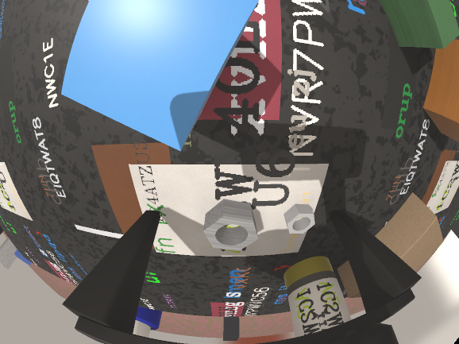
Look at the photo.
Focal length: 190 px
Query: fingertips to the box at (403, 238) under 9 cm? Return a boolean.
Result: false
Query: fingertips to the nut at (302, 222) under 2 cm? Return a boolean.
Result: false
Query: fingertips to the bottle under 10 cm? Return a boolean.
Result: true
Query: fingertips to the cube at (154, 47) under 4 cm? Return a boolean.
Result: false
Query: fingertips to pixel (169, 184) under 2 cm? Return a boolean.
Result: false
